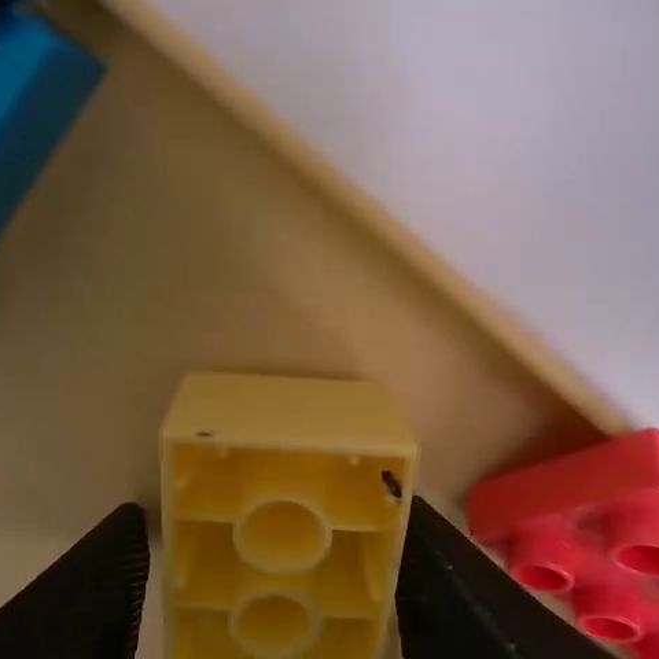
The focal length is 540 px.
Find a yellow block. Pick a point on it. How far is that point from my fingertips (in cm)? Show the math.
Where the fingertips would meet: pixel (271, 529), depth ≈ 9.5 cm
Yellow block: pixel (284, 411), depth ≈ 7.7 cm
Ahead = object depth - fingertip depth = 7.7 - 9.5 = -1.8 cm
Right of the fingertips ≈ 0.2 cm
Down from the fingertips ≈ -2.4 cm
Straight-line distance = √(ahead² + right² + down²) = √((-1.8)² + 0.2² + (-2.4)²) = 3.0 cm
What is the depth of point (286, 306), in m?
0.086
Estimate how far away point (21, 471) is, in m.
0.098
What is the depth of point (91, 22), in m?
0.073
